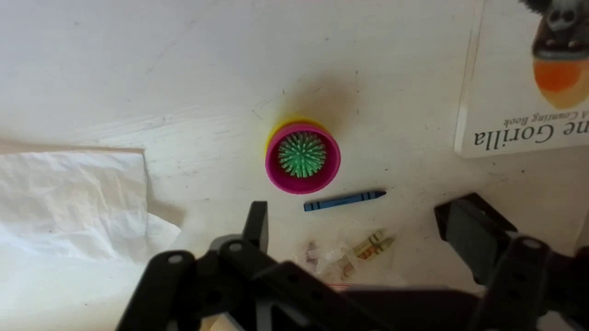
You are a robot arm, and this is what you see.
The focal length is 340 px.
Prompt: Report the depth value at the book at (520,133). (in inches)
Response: 12.6

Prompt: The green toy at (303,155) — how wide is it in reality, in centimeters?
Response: 3.8

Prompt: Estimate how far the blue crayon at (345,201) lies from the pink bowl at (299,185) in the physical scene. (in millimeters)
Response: 83

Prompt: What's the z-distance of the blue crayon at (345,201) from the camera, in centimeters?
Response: 34.3

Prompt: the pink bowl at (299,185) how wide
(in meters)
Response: 0.058

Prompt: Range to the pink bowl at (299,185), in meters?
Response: 0.277

